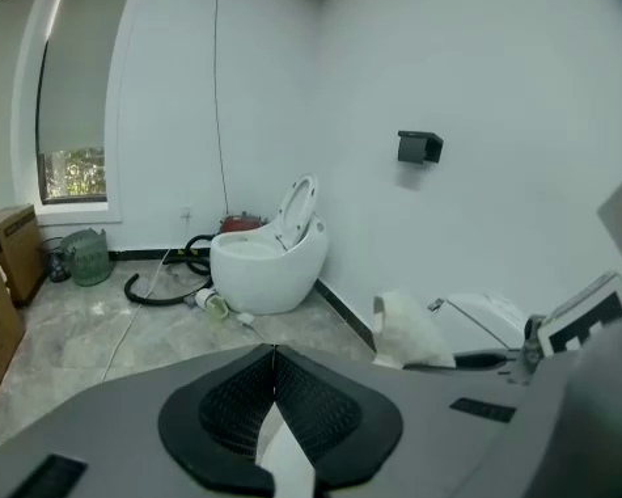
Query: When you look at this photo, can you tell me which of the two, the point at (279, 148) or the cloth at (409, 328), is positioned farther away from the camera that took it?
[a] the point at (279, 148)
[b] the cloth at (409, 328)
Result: [a] the point at (279, 148)
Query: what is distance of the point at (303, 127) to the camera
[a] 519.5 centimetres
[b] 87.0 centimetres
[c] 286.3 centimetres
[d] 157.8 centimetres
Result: [d] 157.8 centimetres
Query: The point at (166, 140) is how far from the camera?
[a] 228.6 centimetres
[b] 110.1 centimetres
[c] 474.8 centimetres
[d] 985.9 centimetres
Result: [b] 110.1 centimetres
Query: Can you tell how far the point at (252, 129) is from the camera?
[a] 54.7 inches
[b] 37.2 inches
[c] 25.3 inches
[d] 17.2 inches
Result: [a] 54.7 inches
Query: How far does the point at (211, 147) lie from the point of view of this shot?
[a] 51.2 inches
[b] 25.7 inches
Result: [a] 51.2 inches
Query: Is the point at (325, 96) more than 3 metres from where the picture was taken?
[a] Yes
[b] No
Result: [b] No
